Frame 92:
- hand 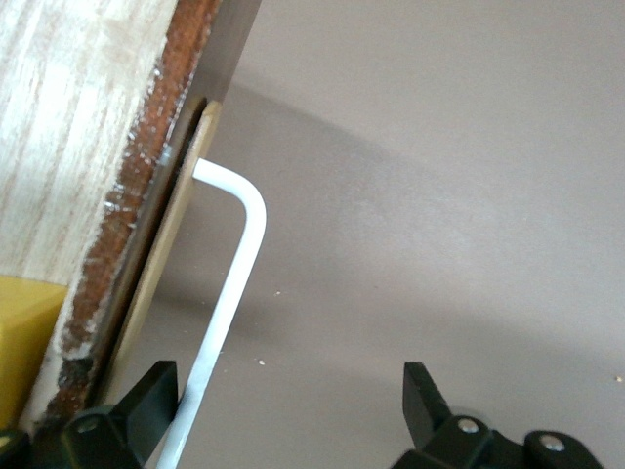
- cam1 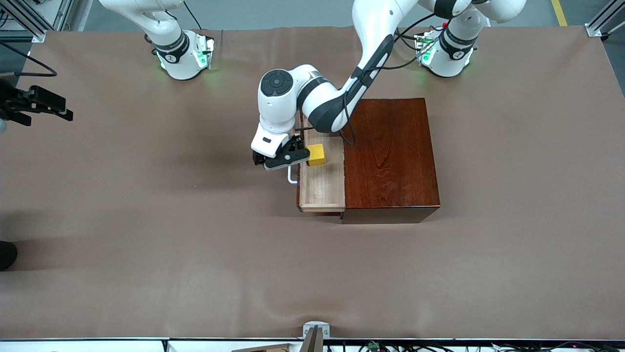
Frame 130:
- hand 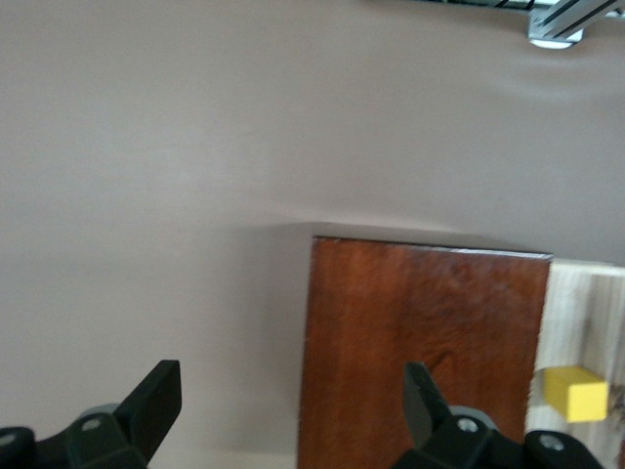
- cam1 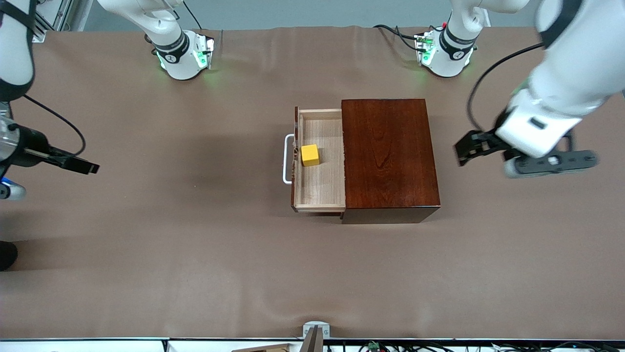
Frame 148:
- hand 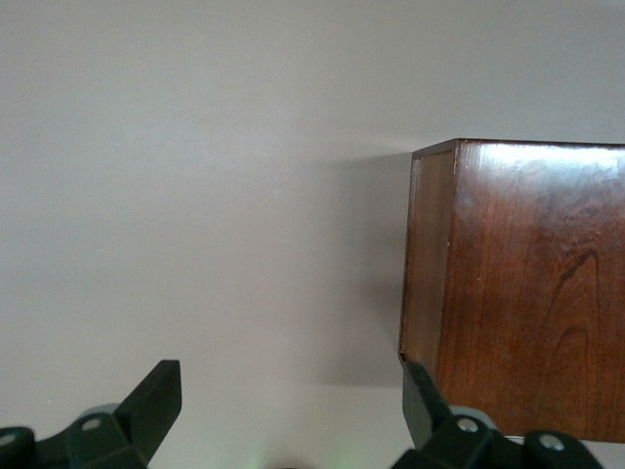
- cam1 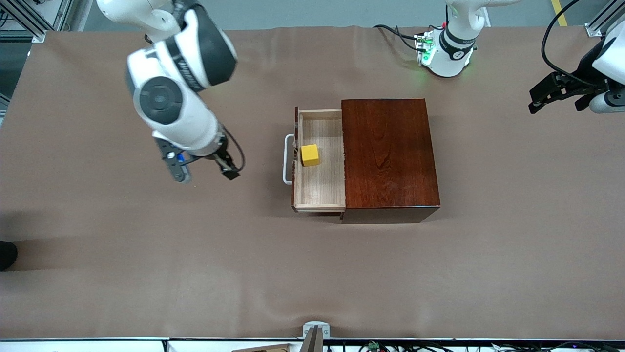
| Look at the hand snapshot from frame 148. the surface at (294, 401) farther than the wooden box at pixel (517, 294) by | 259 millimetres |
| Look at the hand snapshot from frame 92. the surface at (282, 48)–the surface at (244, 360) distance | 235 millimetres |
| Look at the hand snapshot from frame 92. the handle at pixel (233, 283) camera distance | 127 millimetres |
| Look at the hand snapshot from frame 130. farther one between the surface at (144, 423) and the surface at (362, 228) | The surface at (362, 228) |
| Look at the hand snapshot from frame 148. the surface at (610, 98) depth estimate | 588 millimetres |
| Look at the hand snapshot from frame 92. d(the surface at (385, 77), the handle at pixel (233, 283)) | 226 millimetres |
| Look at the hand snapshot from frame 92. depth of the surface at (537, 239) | 315 millimetres |
